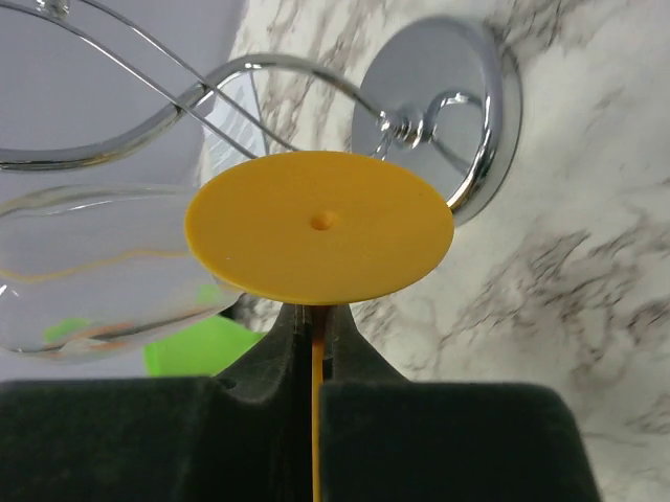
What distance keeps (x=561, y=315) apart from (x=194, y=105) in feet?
0.74

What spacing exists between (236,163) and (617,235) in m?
0.52

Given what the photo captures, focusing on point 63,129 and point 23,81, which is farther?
point 63,129

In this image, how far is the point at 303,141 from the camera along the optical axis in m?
0.45

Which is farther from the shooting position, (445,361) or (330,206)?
(445,361)

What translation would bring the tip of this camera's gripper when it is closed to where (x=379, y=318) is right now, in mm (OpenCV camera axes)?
(43, 38, 218)

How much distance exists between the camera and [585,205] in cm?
21.5

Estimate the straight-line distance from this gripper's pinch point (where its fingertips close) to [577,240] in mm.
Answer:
155

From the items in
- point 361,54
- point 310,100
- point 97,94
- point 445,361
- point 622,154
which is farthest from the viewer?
point 97,94

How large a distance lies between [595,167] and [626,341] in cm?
9.0

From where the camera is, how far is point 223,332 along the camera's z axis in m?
0.43

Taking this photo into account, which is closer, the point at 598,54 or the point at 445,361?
the point at 598,54

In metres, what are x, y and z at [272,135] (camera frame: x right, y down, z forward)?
(-0.079, -0.142, 0.491)

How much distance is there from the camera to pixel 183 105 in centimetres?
19.4

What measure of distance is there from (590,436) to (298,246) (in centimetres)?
21.5

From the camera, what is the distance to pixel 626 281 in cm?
20.2

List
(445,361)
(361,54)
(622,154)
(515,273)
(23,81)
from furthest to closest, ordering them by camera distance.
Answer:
(23,81)
(361,54)
(445,361)
(515,273)
(622,154)

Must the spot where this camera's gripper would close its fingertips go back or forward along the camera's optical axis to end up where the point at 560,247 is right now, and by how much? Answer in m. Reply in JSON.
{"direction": "forward", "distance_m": 0.078}

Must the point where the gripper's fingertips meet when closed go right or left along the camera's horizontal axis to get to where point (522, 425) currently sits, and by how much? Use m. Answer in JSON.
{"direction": "right", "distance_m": 0.020}

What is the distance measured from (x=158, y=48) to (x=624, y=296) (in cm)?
62.8

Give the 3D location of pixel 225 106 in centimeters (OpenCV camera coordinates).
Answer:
(-17.5, -23.0, 63.4)

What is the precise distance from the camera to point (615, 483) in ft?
0.70

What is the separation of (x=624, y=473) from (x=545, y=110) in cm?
19.8

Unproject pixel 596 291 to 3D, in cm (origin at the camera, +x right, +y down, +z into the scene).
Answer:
(13.6, 2.0, 21.4)

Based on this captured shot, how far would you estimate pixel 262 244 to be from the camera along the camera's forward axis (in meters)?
0.10

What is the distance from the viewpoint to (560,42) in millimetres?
218

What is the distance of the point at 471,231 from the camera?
277mm
